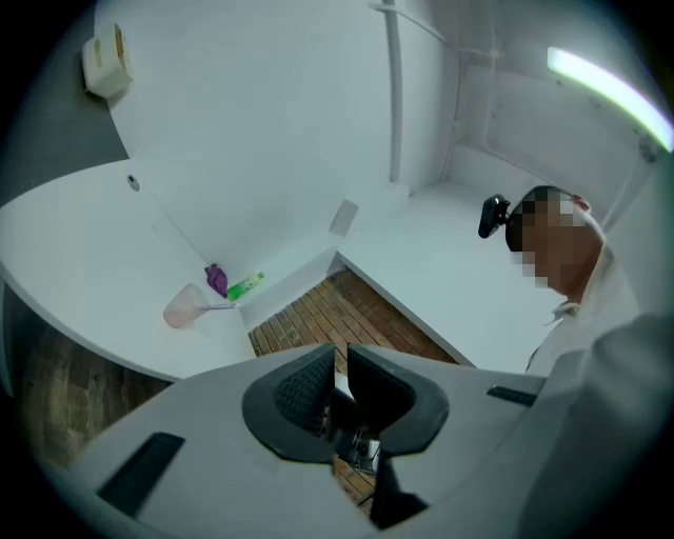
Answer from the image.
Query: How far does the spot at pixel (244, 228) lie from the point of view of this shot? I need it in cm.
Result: 65.5 cm
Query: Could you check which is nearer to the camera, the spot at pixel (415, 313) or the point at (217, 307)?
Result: the point at (217, 307)
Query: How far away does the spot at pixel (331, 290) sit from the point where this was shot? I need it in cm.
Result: 93.5 cm
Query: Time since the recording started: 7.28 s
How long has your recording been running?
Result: 7.28 seconds.
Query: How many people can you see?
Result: One person.
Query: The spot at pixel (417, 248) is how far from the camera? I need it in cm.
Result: 87.1 cm
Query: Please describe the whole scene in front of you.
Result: My gripper jaws point into a small room with pale walls and wood-look flooring. A white table on the left holds a few small coloured items, and a person in a light top with a dark device on their head is on the right. A bright tube light shines at the upper right.
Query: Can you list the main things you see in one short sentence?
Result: I see a white table with a pale pink item, a purple item and a green item on it, a person with a device on their head, a ceiling light and a wooden floor.
